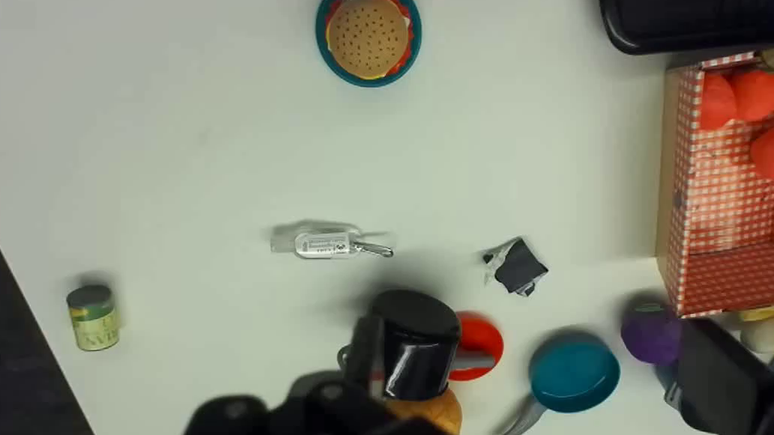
Hey, how wide's the dark packet?
5.7cm
Please estimate how far the clip at (375, 249) lies from the dark packet at (519, 266).
17.2cm
real length of the green-labelled can?
7.8cm
Let me know the depth of the clip.
63.0cm
